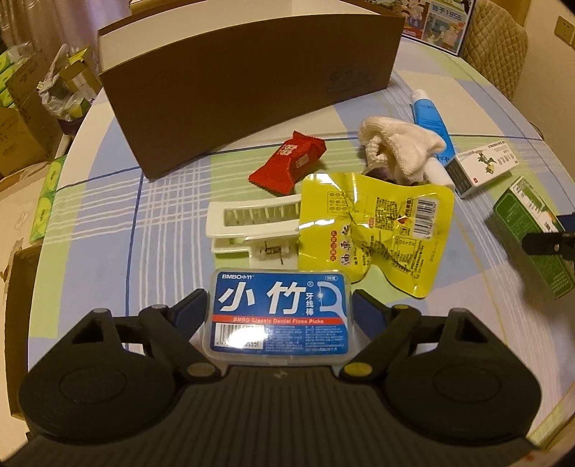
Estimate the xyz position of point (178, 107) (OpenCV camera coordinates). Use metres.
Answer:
(-0.085, -0.101, 0.196)

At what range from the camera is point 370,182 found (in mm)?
182

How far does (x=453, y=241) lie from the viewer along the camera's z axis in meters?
0.20

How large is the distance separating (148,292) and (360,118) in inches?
11.29

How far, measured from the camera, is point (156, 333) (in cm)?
7.5

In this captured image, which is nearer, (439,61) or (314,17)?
(314,17)

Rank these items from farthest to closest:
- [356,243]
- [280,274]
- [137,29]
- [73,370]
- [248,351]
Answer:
[137,29] → [356,243] → [280,274] → [248,351] → [73,370]

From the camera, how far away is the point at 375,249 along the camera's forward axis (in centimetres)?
17.9

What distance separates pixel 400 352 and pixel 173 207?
21.0 centimetres

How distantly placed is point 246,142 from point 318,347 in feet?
0.69

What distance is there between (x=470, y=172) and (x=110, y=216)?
0.35m

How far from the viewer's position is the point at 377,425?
0.04 meters

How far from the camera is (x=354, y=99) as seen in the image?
31.1cm

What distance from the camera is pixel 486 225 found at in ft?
0.70

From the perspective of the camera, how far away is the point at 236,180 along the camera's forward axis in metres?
0.24

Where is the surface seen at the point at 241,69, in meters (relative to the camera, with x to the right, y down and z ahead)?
(-0.034, -0.136, 0.200)

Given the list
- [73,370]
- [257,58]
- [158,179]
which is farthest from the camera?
[158,179]

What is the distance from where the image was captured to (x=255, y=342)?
13.1 centimetres

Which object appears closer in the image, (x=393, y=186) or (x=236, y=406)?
(x=236, y=406)

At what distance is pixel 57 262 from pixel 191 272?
148mm

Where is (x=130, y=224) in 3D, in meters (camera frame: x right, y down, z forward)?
(-0.134, -0.003, 0.213)

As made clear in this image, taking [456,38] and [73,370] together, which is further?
[456,38]

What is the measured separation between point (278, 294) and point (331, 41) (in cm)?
24.4
